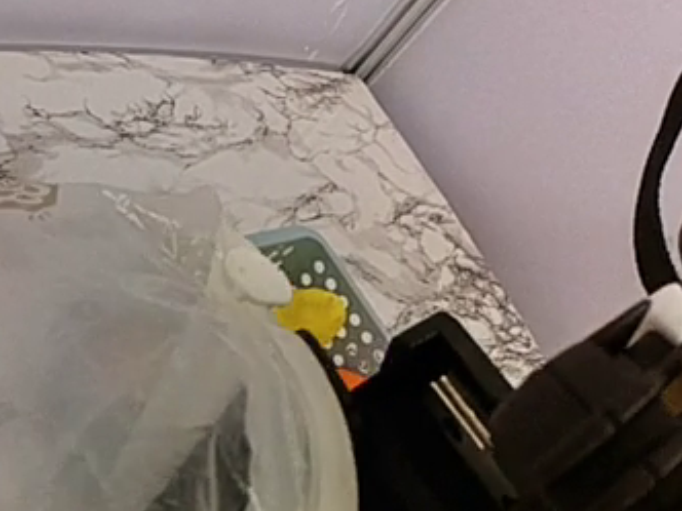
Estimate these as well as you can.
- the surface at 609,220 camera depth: 73 cm
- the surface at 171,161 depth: 57 cm
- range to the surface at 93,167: 51 cm
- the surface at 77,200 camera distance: 47 cm
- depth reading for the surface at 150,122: 58 cm
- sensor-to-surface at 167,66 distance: 65 cm
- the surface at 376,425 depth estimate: 16 cm
